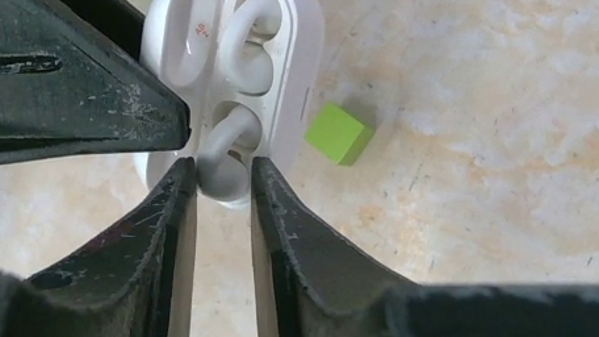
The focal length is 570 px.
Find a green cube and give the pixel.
<338, 133>

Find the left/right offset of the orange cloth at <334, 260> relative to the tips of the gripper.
Can't see any orange cloth

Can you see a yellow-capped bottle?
No

